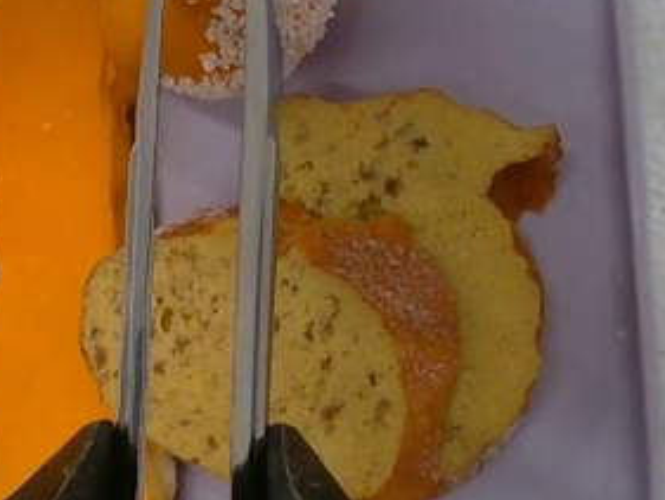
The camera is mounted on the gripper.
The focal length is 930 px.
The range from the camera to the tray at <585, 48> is 26.5 centimetres.
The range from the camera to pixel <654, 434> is 24.6 centimetres.
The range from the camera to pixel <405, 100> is 26.0 centimetres.
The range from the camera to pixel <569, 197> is 26.4 centimetres.
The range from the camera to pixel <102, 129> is 30.0 centimetres.
